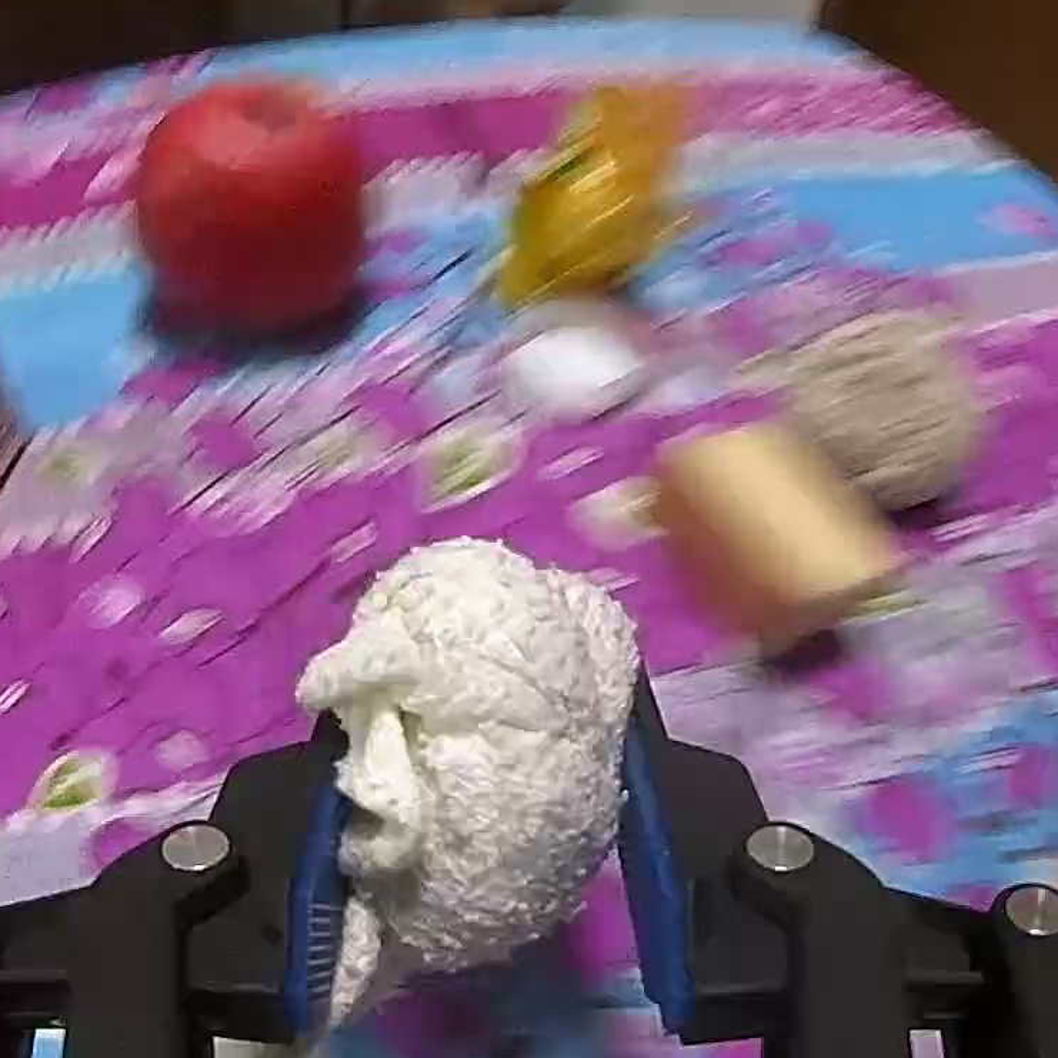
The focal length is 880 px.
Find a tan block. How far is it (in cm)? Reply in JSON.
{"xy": [777, 543], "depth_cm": 17.7}
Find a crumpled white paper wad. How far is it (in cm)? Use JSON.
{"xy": [484, 743], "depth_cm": 8.3}
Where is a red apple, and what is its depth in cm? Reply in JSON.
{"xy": [252, 222], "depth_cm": 22.2}
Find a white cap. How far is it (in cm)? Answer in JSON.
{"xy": [570, 364], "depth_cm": 25.0}
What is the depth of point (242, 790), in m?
0.085
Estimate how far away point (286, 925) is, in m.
0.068
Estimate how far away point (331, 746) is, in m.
0.091
